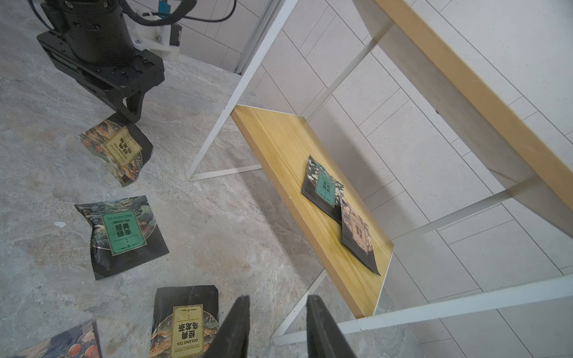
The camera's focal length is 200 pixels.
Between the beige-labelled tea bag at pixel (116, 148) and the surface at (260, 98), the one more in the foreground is the beige-labelled tea bag at pixel (116, 148).
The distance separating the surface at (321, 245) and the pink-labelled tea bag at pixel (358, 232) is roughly 0.08 m.
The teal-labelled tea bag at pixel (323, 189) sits 0.29 m from the camera.
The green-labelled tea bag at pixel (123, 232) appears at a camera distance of 0.26 m.
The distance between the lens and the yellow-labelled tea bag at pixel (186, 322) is 0.24 m.
